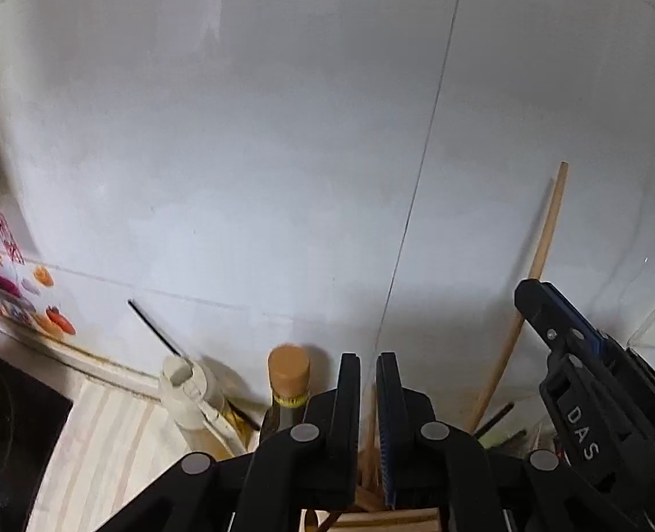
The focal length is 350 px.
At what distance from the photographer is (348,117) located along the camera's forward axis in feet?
0.568

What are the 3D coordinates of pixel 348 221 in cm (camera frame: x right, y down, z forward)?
(1.3, -2.7, 21.7)

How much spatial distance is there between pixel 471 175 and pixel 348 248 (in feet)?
0.298

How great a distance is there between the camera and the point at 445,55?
0.142 m

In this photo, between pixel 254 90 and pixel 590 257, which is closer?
pixel 254 90

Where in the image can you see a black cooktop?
(18,455)

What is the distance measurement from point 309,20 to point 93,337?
447 millimetres

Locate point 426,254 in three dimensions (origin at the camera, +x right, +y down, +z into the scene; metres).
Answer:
(0.064, -0.008, 0.223)

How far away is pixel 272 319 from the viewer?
0.960 ft

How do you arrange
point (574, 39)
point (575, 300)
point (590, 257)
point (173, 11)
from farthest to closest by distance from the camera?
point (575, 300)
point (590, 257)
point (173, 11)
point (574, 39)

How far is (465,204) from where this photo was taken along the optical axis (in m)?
0.194

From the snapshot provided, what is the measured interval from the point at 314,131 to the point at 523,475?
0.586ft

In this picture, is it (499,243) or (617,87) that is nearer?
(617,87)

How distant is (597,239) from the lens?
0.188m

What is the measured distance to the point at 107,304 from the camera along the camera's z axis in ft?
1.086

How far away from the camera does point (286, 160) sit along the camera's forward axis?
7.72 inches

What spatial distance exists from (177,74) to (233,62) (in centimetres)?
3.7

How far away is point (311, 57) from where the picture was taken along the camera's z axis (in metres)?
0.154
